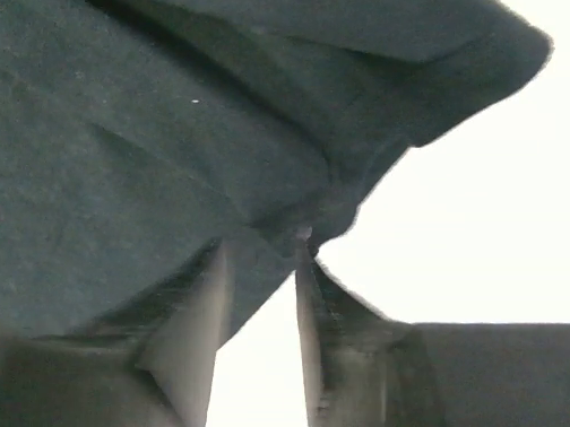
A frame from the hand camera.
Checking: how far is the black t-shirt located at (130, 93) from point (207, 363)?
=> roughly 8.2 centimetres
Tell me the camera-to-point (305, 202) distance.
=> roughly 16.8 centimetres
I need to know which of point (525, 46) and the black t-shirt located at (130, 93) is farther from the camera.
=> the black t-shirt located at (130, 93)
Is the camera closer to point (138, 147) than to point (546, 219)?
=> yes
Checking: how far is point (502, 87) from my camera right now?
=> roughly 11.7 centimetres
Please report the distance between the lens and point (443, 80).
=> roughly 11.9 centimetres
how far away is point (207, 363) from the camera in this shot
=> roughly 10.7 centimetres
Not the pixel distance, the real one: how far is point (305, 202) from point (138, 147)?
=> roughly 6.3 centimetres
